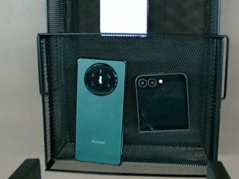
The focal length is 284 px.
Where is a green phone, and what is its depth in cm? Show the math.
Pixel: (99, 110)
Edges: (97, 162), (102, 60)
Span in pixels = √((102 - 97)² + (162 - 60)²) = 102 px
Real span ≈ 15.1 cm
Distance from the camera = focal length × real span / span in pixels = 284 × 15.1 / 102 = 42.0 cm
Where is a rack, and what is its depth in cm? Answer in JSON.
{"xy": [132, 37], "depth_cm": 40.1}
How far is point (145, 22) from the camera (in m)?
0.421
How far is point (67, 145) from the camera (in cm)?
47.6
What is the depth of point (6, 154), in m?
0.574
